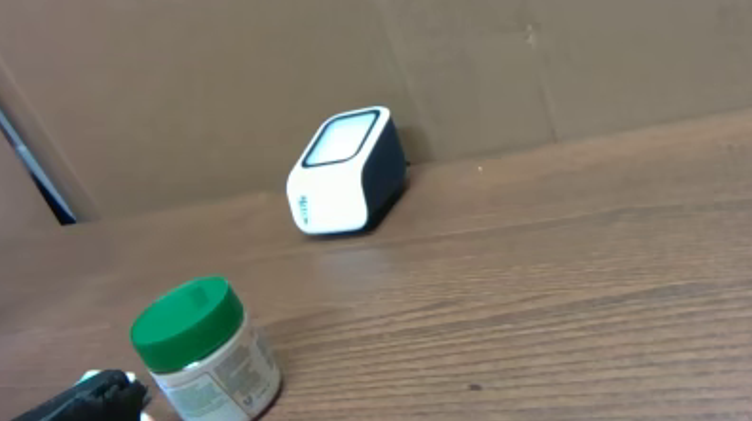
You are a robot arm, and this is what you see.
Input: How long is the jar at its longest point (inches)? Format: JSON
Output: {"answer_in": 3.8}
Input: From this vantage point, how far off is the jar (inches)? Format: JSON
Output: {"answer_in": 14.5}
